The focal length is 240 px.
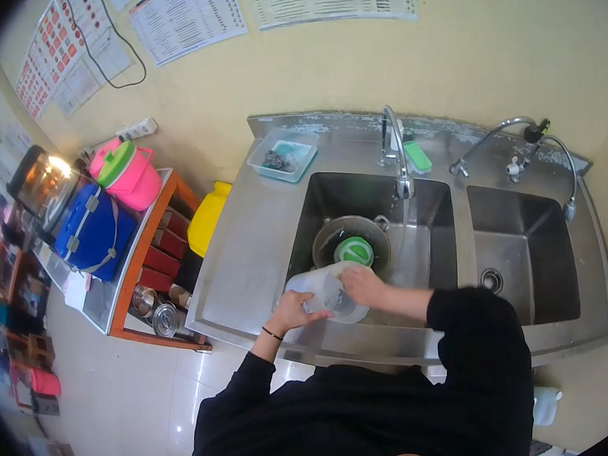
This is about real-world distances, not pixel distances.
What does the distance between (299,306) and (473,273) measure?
466mm

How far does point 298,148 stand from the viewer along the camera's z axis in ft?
2.784

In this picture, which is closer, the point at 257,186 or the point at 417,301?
the point at 417,301

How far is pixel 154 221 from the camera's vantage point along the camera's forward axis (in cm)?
90.6

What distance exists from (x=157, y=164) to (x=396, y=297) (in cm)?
144.5

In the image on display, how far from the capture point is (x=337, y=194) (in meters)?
0.919

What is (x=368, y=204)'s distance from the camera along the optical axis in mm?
893

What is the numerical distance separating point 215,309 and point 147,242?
517mm

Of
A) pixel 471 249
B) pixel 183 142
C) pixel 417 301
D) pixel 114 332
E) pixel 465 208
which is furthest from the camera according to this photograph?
pixel 183 142

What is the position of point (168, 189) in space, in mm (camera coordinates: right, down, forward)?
(-625, -175, 989)

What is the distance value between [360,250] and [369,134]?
43.5 cm

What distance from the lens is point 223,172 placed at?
1.235m

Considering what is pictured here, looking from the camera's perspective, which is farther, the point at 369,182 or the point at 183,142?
the point at 183,142

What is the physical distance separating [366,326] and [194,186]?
4.232ft

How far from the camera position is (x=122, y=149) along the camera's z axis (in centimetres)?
72.7

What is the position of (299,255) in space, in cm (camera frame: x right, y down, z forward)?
(-1.8, 9.8, 86.6)

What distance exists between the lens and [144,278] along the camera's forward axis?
129.0 centimetres

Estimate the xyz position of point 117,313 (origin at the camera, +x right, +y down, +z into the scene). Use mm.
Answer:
(-774, 345, 735)

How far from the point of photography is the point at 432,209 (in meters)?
0.828

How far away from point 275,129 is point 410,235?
2.189ft

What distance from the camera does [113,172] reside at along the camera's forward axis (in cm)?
70.7

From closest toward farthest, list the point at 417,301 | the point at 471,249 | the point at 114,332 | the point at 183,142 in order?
the point at 417,301 → the point at 471,249 → the point at 114,332 → the point at 183,142

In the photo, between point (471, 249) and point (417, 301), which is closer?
point (417, 301)
